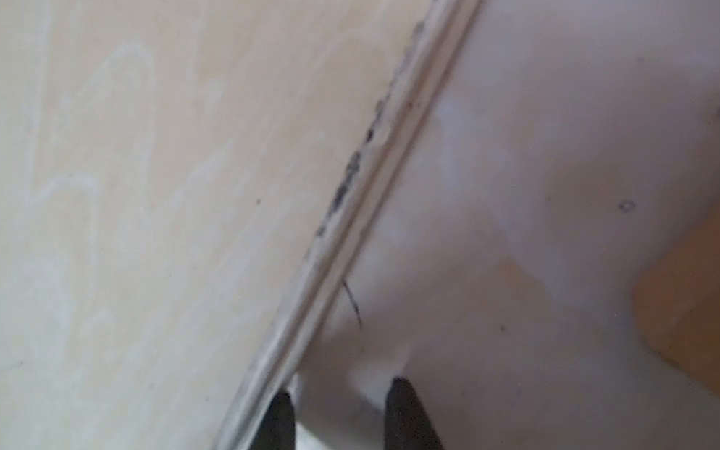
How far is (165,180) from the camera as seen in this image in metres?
0.09

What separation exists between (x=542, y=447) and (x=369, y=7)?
0.08 meters

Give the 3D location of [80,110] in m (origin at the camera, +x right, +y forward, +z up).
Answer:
(-0.057, 0.094, 0.022)

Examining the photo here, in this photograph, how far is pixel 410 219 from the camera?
0.09 m

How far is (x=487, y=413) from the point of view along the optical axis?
0.10 metres

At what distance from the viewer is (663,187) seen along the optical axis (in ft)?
0.28

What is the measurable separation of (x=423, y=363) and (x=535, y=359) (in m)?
0.02

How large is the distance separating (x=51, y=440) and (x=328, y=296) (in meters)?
0.07

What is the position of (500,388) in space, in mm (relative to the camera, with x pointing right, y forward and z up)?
(25, 97, -27)

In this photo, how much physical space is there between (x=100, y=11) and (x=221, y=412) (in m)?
0.08

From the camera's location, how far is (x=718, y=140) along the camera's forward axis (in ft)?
0.27

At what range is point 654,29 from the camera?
80mm

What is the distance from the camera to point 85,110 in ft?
0.31

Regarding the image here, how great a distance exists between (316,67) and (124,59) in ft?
0.13

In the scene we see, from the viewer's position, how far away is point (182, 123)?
9.1 centimetres

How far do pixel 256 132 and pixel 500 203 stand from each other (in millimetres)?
46

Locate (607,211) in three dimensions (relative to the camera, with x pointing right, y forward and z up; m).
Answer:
(0.042, 0.087, 0.003)

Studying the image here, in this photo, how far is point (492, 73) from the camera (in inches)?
3.35
